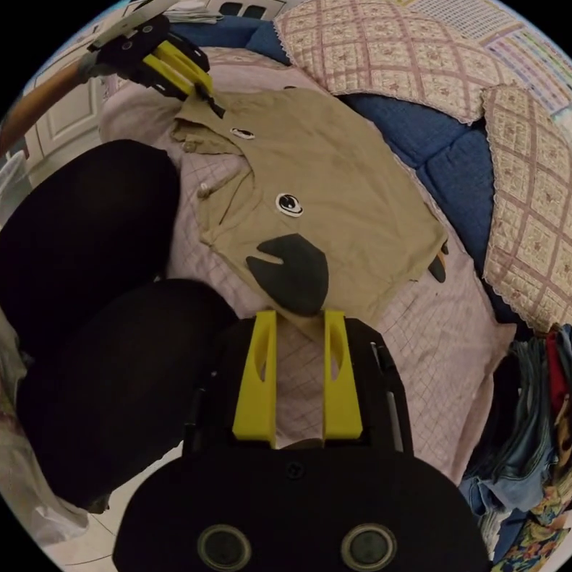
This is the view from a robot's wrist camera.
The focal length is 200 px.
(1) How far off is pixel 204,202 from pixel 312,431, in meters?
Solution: 0.30 meters
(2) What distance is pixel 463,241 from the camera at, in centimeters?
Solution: 49 centimeters
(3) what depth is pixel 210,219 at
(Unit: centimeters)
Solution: 23 centimeters
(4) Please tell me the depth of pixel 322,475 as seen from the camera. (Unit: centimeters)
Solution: 4 centimeters
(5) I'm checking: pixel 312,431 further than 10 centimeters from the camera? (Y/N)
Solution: Y
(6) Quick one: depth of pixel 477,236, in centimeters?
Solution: 42 centimeters
